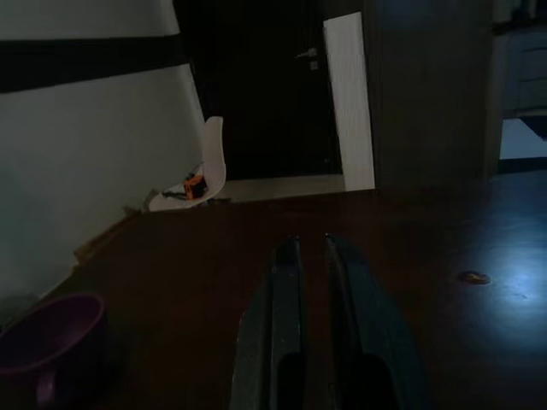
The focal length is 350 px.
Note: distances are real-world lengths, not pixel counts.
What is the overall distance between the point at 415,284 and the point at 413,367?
0.33 metres

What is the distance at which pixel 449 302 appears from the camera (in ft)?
1.08

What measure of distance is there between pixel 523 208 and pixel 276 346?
49.6cm

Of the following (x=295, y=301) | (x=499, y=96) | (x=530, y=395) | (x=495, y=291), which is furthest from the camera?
(x=499, y=96)

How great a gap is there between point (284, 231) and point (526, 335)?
305 millimetres

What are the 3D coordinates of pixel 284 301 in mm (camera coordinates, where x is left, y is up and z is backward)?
(-2, -22, -75)

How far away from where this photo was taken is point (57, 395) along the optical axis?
10.34 inches

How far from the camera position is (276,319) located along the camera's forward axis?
71mm

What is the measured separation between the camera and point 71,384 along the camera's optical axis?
0.923 ft

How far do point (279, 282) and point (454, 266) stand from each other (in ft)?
1.17

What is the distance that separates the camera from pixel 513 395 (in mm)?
241

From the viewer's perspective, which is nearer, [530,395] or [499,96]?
[530,395]

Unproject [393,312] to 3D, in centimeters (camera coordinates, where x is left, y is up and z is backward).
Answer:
(-2.6, -2.4, -7.5)

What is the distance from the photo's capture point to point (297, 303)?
0.245 ft

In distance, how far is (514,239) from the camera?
392 mm

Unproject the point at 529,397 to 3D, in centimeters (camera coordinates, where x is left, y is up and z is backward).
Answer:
(-17.5, -13.5, -23.8)

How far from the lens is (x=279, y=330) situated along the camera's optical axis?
6.9cm

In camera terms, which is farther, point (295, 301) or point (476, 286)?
point (476, 286)

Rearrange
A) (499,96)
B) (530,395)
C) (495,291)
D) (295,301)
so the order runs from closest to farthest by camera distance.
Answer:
(295,301) → (530,395) → (495,291) → (499,96)

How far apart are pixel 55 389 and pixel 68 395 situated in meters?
0.02

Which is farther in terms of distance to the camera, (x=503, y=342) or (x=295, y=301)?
(x=503, y=342)

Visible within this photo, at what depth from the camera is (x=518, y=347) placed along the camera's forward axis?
0.898 feet

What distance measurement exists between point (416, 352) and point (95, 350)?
31.0 centimetres
